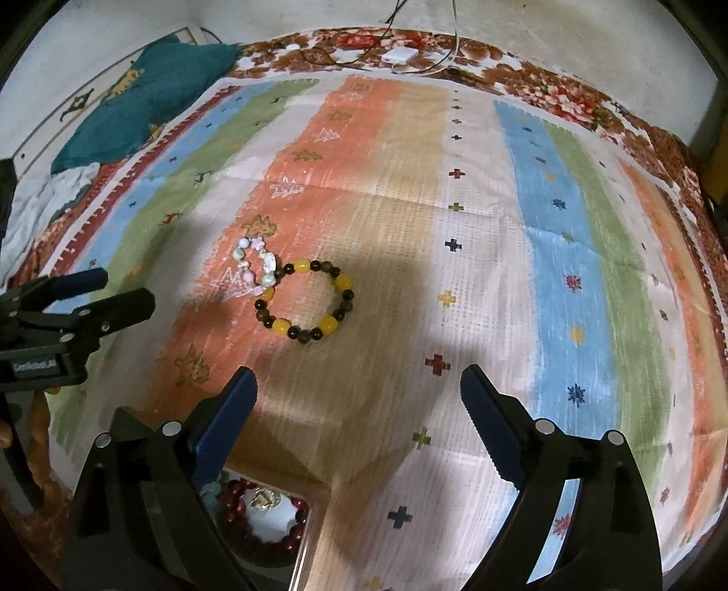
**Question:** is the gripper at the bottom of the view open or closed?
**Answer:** open, nothing between the jaws

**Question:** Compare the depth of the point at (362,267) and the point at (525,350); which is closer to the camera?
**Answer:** point at (525,350)

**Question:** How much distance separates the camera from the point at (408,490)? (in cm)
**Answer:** 15

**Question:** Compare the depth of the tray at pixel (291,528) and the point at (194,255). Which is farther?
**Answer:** point at (194,255)

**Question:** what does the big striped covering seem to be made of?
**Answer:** woven fabric, maybe cotton

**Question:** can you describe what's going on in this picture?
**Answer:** a gripper is looking down over a wide striped cloth with a couple of beaded bracelets lying on it. a dark container at the bottom holds some more beads, and part of another black gripper shows on the left. behind the cloth there's a brown and red floral fabric, a teal cushion or cloth and some cables by a pale wall.

